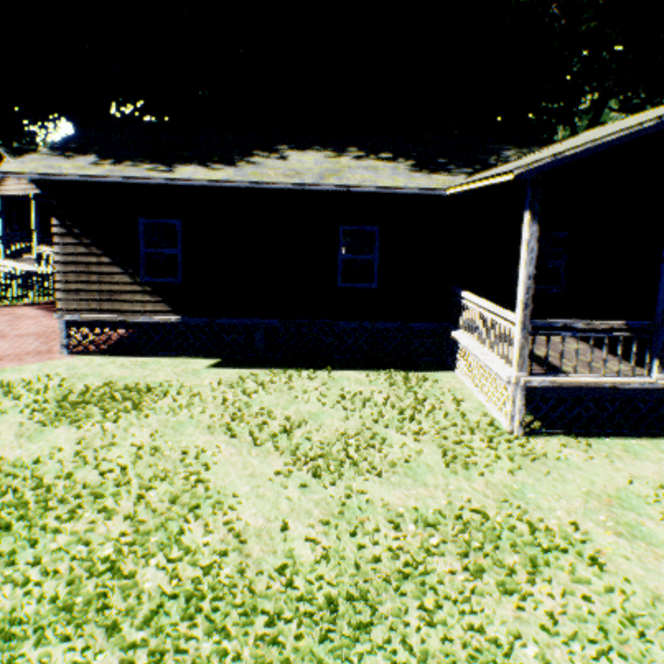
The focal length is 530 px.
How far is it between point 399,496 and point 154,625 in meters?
3.43

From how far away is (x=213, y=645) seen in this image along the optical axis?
4.70 metres

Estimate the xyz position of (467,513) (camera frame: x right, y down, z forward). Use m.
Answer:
(1.74, 2.30, 6.82)

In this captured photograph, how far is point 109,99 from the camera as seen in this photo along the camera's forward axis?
19.9m

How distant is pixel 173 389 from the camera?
37.4ft

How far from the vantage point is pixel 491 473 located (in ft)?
25.9

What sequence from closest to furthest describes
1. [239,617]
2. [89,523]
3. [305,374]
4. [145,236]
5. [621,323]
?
[239,617] → [89,523] → [621,323] → [305,374] → [145,236]

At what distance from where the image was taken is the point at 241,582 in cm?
549

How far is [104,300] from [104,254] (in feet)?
3.85

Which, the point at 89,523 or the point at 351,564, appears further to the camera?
the point at 89,523

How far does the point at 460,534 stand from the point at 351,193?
910cm

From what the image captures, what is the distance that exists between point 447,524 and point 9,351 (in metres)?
12.5

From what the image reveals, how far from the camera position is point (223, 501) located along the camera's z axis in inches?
272

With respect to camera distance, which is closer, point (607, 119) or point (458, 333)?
point (458, 333)

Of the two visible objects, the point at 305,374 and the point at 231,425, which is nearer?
the point at 231,425

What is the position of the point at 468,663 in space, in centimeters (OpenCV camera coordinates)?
(114, 273, 449)

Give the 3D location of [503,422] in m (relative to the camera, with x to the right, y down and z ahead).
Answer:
(3.20, 1.66, 9.77)

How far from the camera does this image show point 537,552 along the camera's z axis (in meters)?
6.02

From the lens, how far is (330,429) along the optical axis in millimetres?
9447

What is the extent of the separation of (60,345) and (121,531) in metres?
10.3

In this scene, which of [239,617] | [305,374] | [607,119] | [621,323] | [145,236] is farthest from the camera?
[607,119]

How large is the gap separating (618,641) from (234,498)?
14.8ft

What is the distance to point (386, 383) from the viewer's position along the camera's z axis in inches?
481
